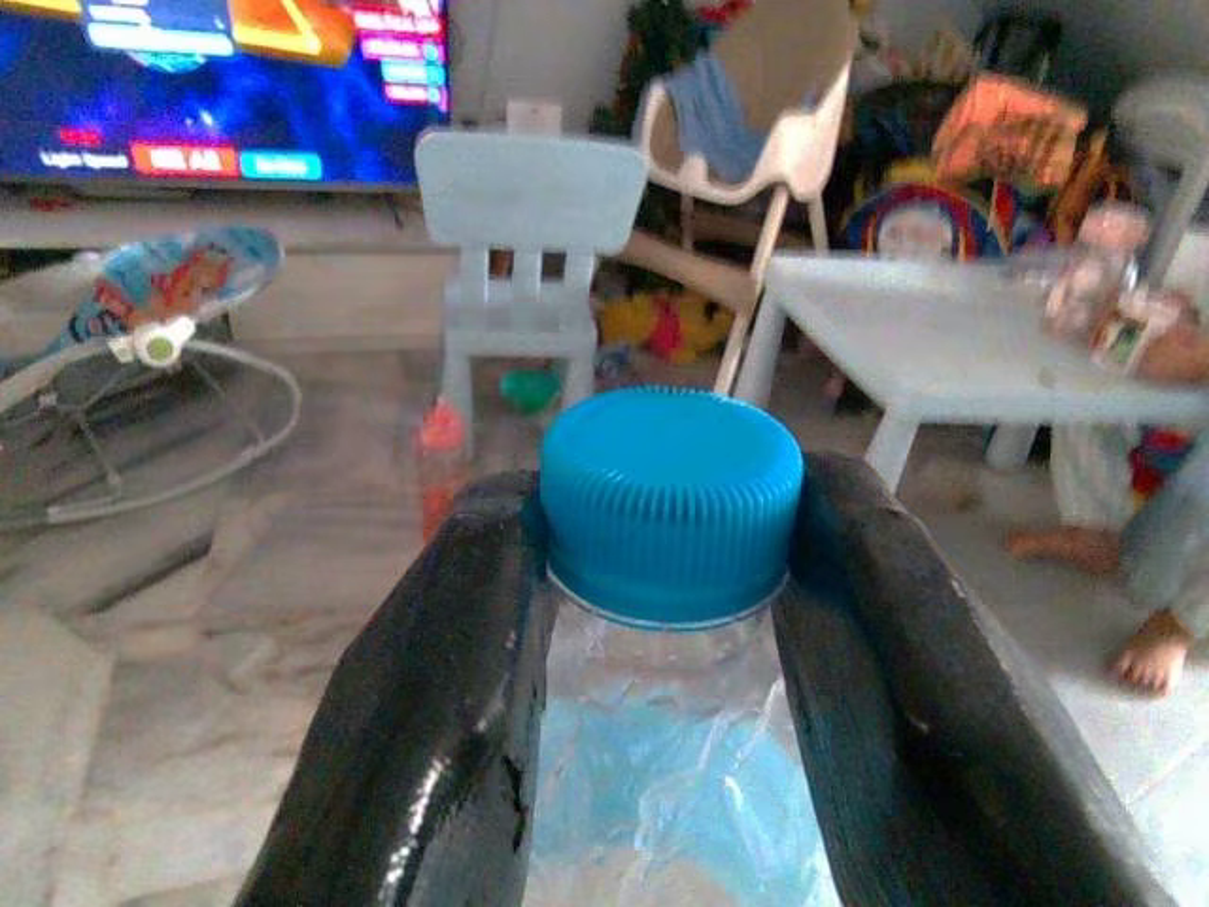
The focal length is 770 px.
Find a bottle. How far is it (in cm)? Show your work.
Pixel: (442, 463)
Endpoints: (418, 471), (467, 467)
Size in the image = √((467 − 418)² + (471 − 467)²) = 49 px
Actual size ≈ 7.7 cm
Depth = focal length × actual size ÷ size in the image = 770 × 7.7 ÷ 49 = 121.0 cm
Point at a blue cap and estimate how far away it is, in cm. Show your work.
Pixel: (669, 486)
Endpoints: (541, 495), (795, 520)
Size in the image = √((795 − 541)² + (520 − 495)²) = 255 px
Actual size ≈ 2.8 cm
Depth = focal length × actual size ÷ size in the image = 770 × 2.8 ÷ 255 = 8.5 cm
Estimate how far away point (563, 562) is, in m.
0.084
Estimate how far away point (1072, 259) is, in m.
1.171
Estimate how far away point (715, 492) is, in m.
0.076
